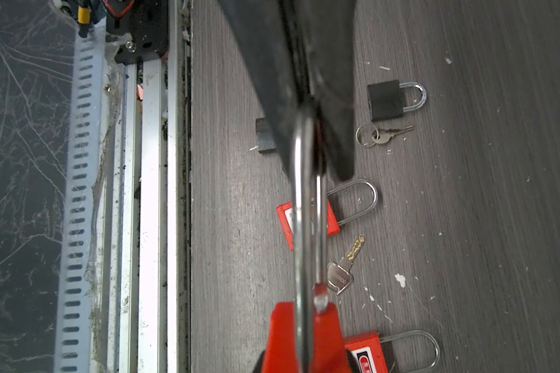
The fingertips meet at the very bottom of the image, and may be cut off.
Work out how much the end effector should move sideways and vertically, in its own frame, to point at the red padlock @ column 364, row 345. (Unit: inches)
The gripper should go 1.9 inches to the right and 4.1 inches down.
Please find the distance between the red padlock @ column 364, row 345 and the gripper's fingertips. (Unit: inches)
approx 5.6 inches
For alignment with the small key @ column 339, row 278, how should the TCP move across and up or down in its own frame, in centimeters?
To center the small key @ column 339, row 278 on the tool axis, the gripper moves 3.1 centimeters to the right and 7.9 centimeters down.
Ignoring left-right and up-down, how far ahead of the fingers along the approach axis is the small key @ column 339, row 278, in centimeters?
12.9 centimeters.
